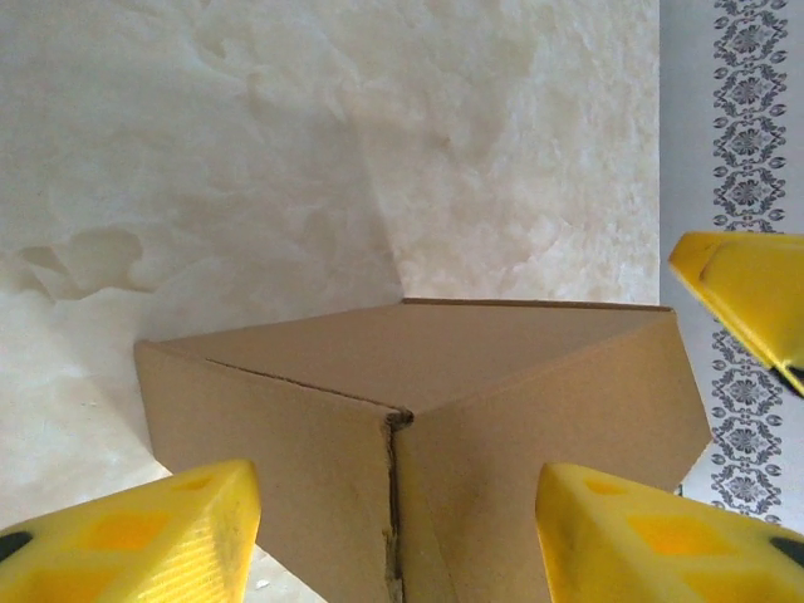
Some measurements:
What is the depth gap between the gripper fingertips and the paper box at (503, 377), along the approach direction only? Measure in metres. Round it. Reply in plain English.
For the fingertips to be even with the paper box at (503, 377), the arm must advance 0.03 m.

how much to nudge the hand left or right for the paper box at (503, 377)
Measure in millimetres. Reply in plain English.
The left/right gap between the gripper fingers and the paper box at (503, 377) measures 26 mm right.

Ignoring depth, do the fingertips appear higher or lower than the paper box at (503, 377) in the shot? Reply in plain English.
The fingertips are lower in the shot.

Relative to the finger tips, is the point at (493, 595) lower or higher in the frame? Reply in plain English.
In the frame, the point at (493, 595) appears lower than the finger tips.

